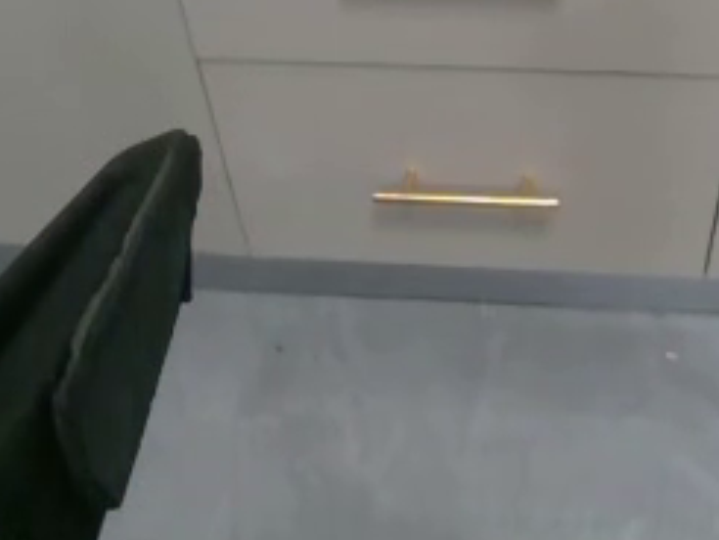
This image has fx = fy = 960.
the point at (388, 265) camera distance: 964mm
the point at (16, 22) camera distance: 756mm
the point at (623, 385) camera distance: 893mm
